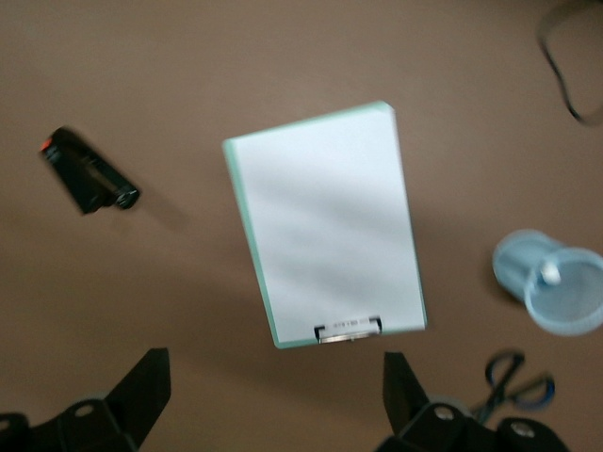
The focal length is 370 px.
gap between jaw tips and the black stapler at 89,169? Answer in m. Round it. 0.44
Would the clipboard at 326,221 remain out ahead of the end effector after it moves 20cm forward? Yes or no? Yes
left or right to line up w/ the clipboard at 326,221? right
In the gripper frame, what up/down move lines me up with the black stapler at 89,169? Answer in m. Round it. 0.10 up
